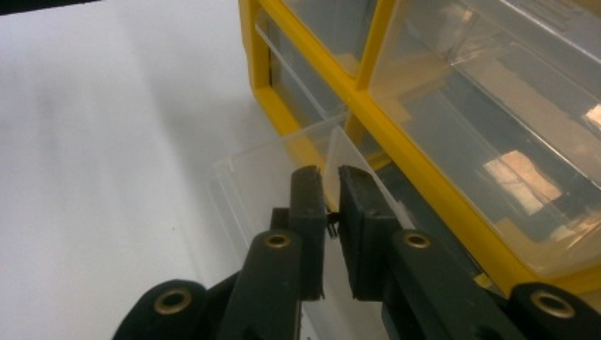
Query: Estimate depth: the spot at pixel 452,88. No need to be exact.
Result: approximately 5 inches
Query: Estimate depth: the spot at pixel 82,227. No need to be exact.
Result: approximately 9 inches
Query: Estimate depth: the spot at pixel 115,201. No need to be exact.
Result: approximately 10 inches
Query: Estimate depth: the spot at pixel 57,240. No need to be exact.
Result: approximately 9 inches
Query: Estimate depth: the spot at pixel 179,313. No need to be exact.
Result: approximately 2 inches
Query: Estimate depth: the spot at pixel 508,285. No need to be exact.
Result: approximately 5 inches
